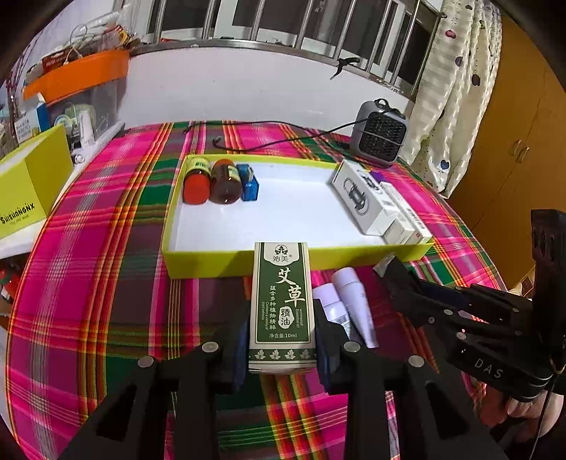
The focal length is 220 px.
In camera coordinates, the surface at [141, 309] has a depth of 14 centimeters.
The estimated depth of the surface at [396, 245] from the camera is 20 centimeters.
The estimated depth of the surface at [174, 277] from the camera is 16 centimeters.
